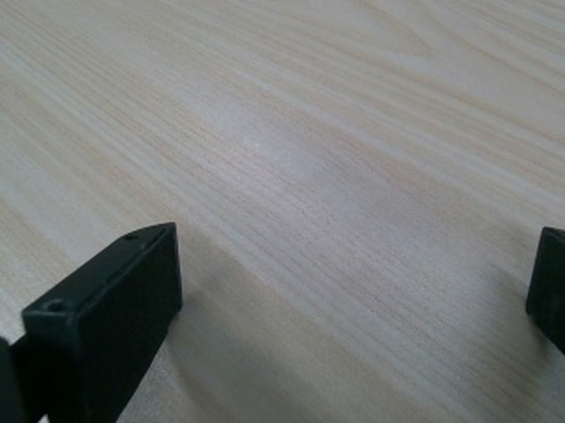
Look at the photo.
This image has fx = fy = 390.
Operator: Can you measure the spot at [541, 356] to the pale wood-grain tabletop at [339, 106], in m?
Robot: Around 0.094 m
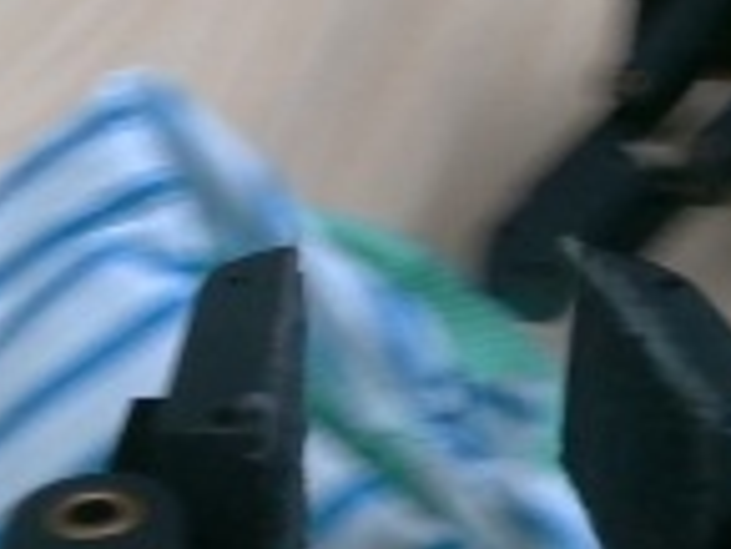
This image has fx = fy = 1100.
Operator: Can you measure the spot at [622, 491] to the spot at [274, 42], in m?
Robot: Around 0.231 m
